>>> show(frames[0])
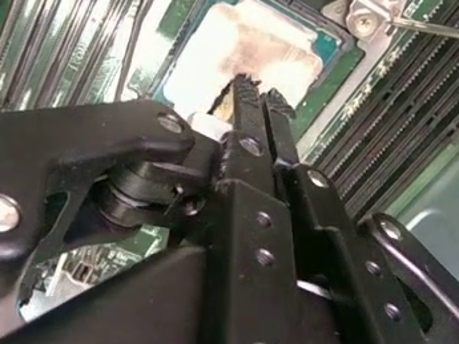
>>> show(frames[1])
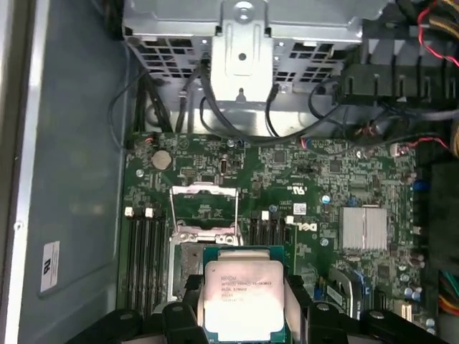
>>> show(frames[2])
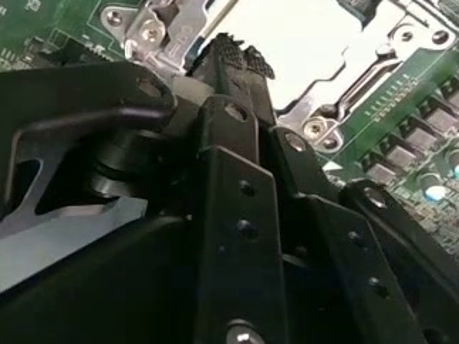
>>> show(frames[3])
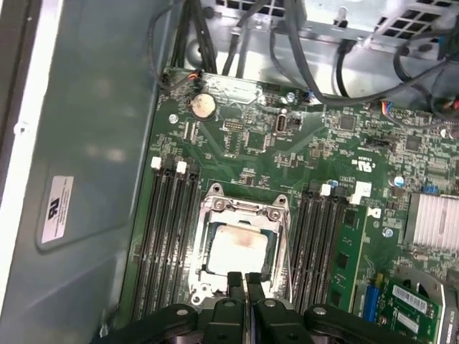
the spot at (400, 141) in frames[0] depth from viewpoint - 19.7 centimeters
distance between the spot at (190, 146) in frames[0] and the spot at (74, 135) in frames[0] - 2.8 centimeters
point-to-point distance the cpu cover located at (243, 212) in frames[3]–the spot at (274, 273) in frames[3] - 5.7 centimeters
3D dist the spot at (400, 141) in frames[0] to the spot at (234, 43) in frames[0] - 7.5 centimeters
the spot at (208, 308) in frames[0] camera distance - 7.2 centimeters
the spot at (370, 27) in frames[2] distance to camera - 17.8 centimeters
